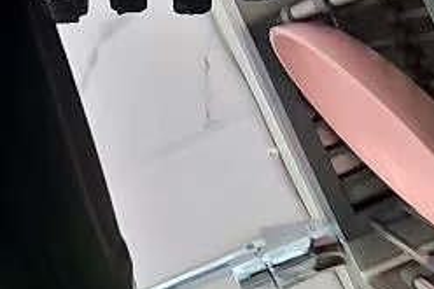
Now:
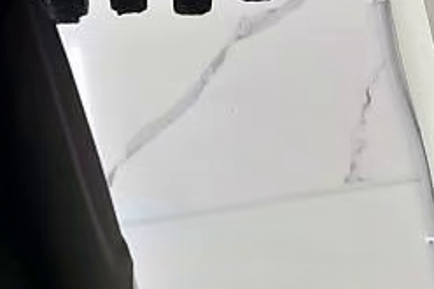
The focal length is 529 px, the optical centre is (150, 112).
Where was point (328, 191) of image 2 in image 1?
[196, 137]
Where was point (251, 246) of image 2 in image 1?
[151, 191]
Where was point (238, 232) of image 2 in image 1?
[140, 184]
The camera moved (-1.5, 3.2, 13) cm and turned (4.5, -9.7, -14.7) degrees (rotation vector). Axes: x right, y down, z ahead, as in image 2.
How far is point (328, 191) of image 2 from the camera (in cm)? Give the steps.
Same point in image 1: (196, 137)
Lens distortion: small
With the camera's turn undone = (196, 137) rotated by (-4.5, 9.7, 14.7) degrees = (275, 203)
Shift in x = 275 − 328 = -53 px
Pixels from centre = 275 − 150 = 125 px
Depth = (focal length × move right − pixels from centre × move ahead) ÷ shift = (529 × (-1.5) − 125 × 13) ÷ (-53) = (-793.5 − 1625) ÷ (-53) = -2418.5 ÷ (-53) = 45.6 cm
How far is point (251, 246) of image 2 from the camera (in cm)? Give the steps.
Same point in image 1: (151, 191)
Lens distortion: small
With the camera's turn undone = (151, 191) rotated by (-4.5, 9.7, 14.7) degrees = (215, 244)
Shift in x = 215 − 251 = -36 px
Pixels from centre = 215 − 150 = 65 px
Depth = (focal length × move right − pixels from centre × move ahead) ÷ shift = (529 × (-1.5) − 65 × 13) ÷ (-36) = (-793.5 − 845) ÷ (-36) = -1638.5 ÷ (-36) = 45.5 cm
